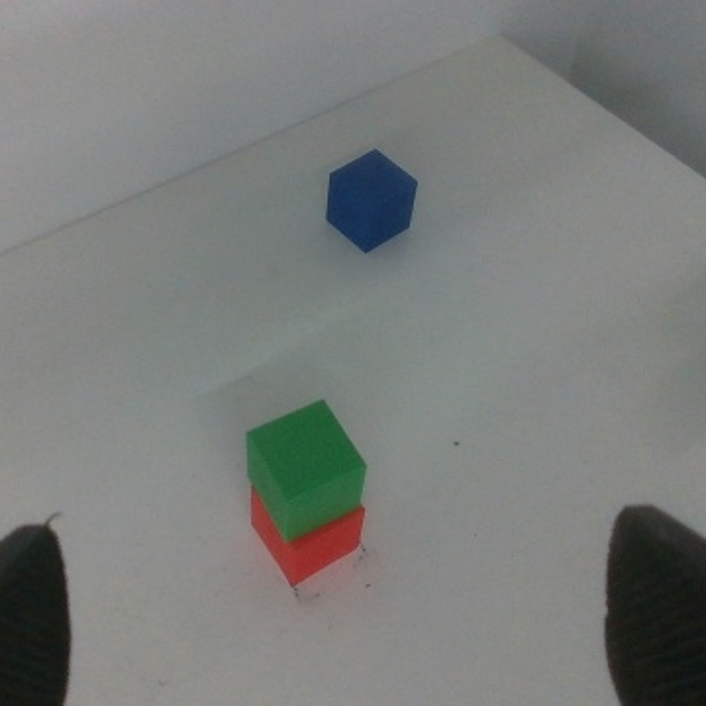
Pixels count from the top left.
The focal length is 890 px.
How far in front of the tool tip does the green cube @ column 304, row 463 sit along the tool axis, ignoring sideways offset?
about 330 mm
